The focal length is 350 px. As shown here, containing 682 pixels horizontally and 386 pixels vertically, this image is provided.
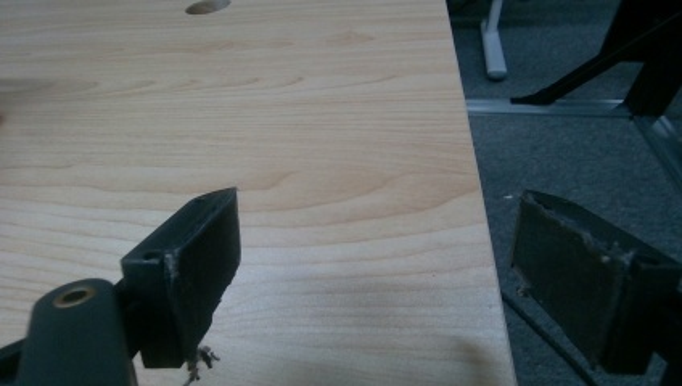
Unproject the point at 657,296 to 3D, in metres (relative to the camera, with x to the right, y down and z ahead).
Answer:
(0.056, 0.018, 0.061)

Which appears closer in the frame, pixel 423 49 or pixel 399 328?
pixel 399 328

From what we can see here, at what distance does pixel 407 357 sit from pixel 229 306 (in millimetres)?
68

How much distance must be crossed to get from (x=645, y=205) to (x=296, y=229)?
94.4 cm

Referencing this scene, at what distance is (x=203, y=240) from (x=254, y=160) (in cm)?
12.0

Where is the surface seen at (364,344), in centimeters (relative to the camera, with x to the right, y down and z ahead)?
(0.8, 5.2, 11.8)

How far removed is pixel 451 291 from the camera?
128 mm

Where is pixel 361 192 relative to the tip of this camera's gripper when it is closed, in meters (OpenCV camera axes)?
(0.001, -0.007, 0.055)

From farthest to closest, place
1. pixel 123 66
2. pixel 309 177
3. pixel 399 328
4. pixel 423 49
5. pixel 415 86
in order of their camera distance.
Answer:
pixel 123 66 > pixel 423 49 > pixel 415 86 > pixel 309 177 > pixel 399 328

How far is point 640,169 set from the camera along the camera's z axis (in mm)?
850

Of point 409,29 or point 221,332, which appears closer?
point 221,332

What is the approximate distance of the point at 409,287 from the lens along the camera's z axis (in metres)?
0.131

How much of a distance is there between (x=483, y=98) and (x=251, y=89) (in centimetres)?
102.7

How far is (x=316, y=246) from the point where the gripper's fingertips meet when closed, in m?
0.043

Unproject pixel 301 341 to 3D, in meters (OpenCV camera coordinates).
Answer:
(-0.013, 0.052, 0.121)

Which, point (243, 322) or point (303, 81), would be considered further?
point (303, 81)

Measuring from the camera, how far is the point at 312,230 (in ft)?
0.504

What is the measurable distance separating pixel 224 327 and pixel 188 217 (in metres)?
0.066

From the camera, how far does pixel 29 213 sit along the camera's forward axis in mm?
179

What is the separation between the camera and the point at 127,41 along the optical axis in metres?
0.332

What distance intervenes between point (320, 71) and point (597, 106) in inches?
43.38

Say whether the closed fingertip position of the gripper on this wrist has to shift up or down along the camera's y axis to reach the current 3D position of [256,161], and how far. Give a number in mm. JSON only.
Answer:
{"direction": "up", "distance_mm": 23}

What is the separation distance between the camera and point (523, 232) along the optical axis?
0.089 m

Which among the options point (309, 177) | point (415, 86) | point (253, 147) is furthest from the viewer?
point (415, 86)

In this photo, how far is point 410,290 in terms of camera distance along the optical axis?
131 millimetres

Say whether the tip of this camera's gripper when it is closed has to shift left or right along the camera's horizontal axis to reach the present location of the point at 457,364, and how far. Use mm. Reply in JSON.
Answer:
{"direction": "right", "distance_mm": 29}

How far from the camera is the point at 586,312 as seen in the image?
69mm
